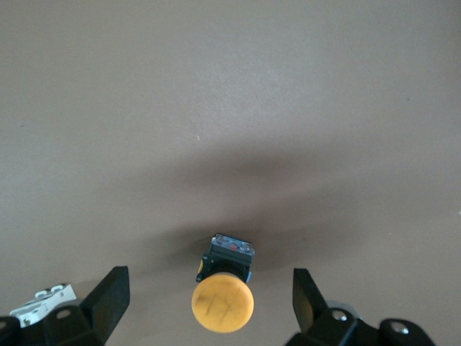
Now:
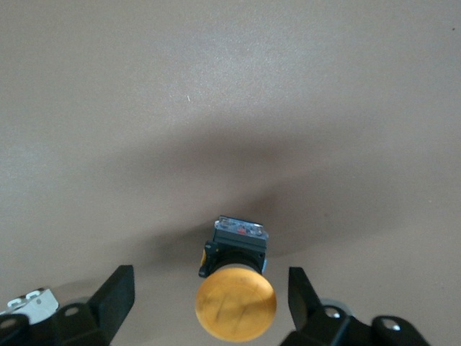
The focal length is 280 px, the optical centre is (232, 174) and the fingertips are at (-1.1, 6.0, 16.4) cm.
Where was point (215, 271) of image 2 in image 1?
[208, 277]
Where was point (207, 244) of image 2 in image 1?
[205, 255]
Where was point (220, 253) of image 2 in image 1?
[214, 263]
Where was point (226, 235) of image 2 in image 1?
[220, 249]
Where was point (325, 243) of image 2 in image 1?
[302, 260]
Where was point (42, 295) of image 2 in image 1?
[64, 289]
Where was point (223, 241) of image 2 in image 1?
[217, 255]
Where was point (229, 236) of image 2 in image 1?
[222, 251]
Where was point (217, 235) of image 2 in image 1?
[213, 249]
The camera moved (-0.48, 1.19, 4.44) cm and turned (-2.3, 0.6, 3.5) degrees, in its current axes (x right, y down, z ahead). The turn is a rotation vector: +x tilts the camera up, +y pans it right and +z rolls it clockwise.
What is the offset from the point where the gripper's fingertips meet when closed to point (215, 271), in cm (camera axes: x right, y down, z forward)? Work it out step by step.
Match in image 1: (208, 277)
Lens distortion: small
Without the rotation = (208, 277) rotated by (2.3, -0.6, -3.5) degrees = (211, 266)
Shift in y = 266 − 271 = -5 px, too small to triangulate
Depth ≈ 13.3 cm
Right of the camera = (x − centre x) × depth ÷ focal length = (215 − 232) × 13.3 ÷ 280 = -0.8 cm
Down from the camera = (y − centre y) × depth ÷ focal length = (271 − 174) × 13.3 ÷ 280 = 4.6 cm
From the fingertips = (right, down, depth) − fingertips = (-0.8, 4.6, 13.3) − (-1.1, 6.0, 16.4) = (0.3, -1.4, -3.1) cm
Between the fingers? maybe
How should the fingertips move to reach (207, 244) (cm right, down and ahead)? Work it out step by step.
Match in image 1: (205, 255)
Lens distortion: small
Without the rotation = (205, 255) rotated by (2.3, -0.6, -3.5) degrees = (207, 245)
Shift in y = 245 − 244 = 1 px, too small to triangulate
Depth ≈ 16.8 cm
Right of the camera = (x − centre x) × depth ÷ focal length = (207 − 232) × 16.8 ÷ 280 = -1.5 cm
Down from the camera = (y − centre y) × depth ÷ focal length = (244 − 174) × 16.8 ÷ 280 = 4.2 cm
From the fingertips = (right, down, depth) − fingertips = (-1.5, 4.2, 16.8) − (-1.1, 6.0, 16.4) = (-0.4, -1.8, 0.4) cm
Between the fingers? maybe
